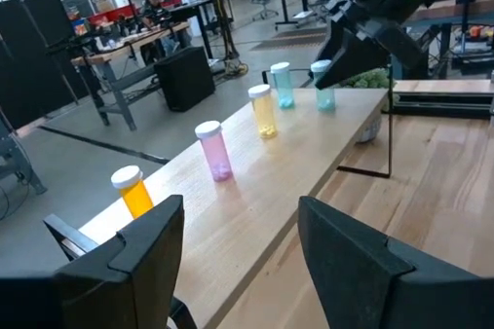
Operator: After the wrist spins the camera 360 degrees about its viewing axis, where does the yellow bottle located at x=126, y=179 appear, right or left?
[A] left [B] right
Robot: [A]
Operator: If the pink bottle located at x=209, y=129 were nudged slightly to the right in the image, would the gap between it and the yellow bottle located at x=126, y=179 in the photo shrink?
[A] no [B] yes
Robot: [A]
